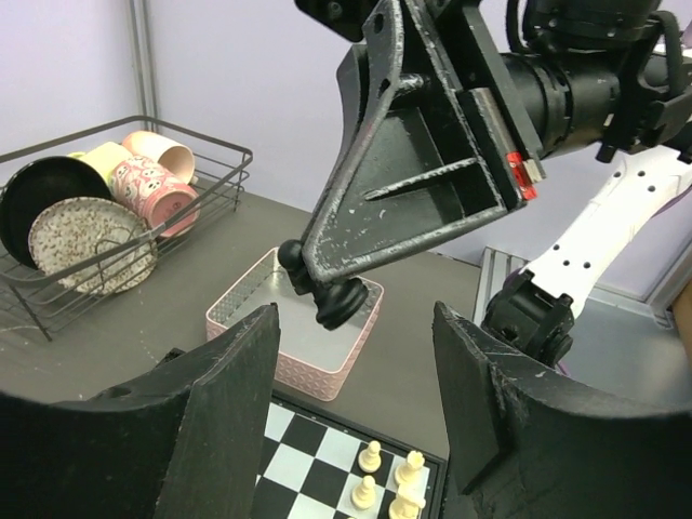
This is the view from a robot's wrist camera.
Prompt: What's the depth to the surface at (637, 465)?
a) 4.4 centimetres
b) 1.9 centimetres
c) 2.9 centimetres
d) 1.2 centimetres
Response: a

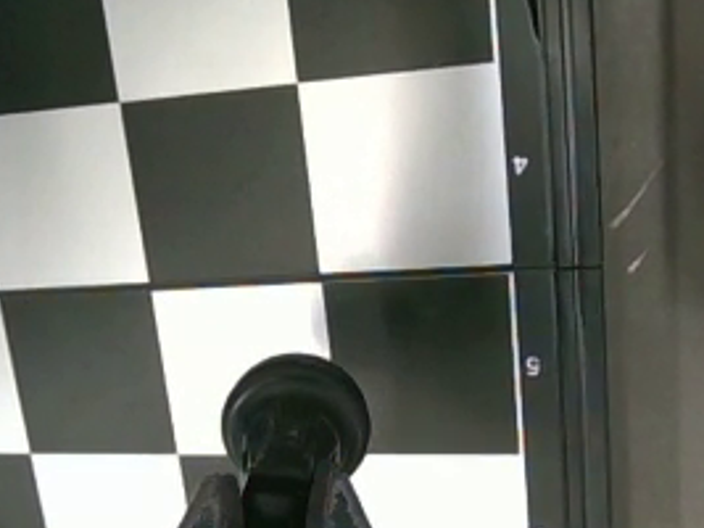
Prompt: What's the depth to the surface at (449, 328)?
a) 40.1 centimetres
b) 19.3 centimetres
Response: b

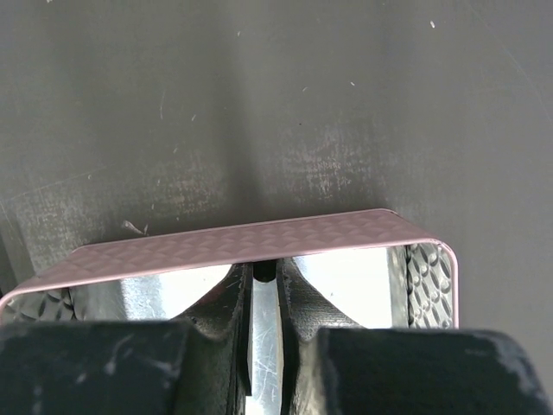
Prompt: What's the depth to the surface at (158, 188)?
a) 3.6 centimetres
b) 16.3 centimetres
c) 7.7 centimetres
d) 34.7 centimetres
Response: b

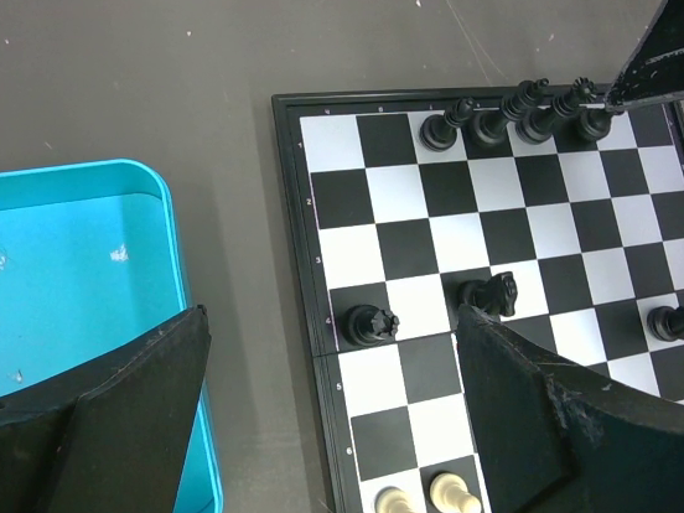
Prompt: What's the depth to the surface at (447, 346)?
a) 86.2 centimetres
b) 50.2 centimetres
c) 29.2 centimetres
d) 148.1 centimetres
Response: c

